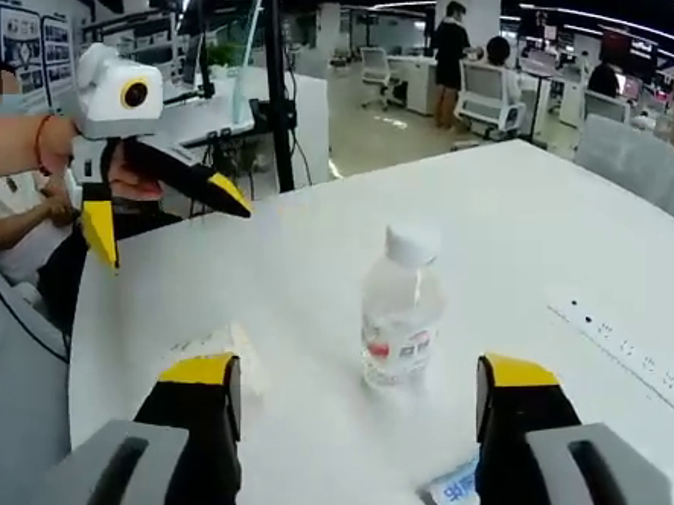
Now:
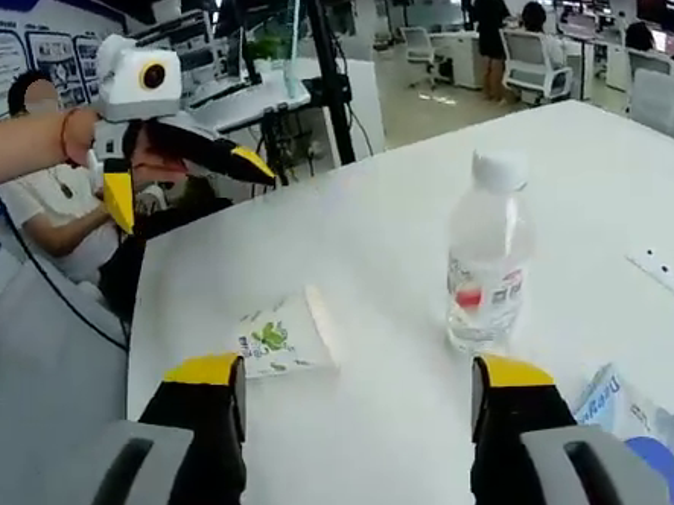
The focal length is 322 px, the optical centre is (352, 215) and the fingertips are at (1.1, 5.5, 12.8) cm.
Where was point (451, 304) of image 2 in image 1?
[363, 353]
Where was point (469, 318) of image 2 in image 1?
[379, 366]
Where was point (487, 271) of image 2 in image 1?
[396, 328]
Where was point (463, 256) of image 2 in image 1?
[374, 314]
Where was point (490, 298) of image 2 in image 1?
[398, 352]
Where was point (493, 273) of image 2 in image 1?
[401, 330]
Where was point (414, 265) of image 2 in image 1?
[340, 308]
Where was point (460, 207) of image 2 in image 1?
[375, 272]
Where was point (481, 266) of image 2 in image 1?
[391, 324]
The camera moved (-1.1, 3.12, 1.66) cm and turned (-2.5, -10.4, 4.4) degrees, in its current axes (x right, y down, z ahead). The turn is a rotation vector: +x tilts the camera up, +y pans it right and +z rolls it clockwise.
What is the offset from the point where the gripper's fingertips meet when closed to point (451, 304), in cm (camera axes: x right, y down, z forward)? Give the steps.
In image 1: (363, 353)
Lens distortion: too large to triangulate
Depth ≈ 23.3 cm
Right of the camera ≈ 7.6 cm
Down from the camera ≈ 6.9 cm
Offset = (right, down, depth) - fingertips = (7.6, 6.9, 23.3) - (1.1, 5.5, 12.8) = (6.5, 1.4, 10.5) cm
Between the fingers? no
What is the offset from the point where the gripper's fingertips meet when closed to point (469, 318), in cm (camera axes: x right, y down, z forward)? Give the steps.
In image 1: (379, 366)
Lens distortion: too large to triangulate
Depth ≈ 21.1 cm
Right of the camera ≈ 8.4 cm
Down from the camera ≈ 7.4 cm
Offset = (right, down, depth) - fingertips = (8.4, 7.4, 21.1) - (1.1, 5.5, 12.8) = (7.3, 1.9, 8.3) cm
Between the fingers? no
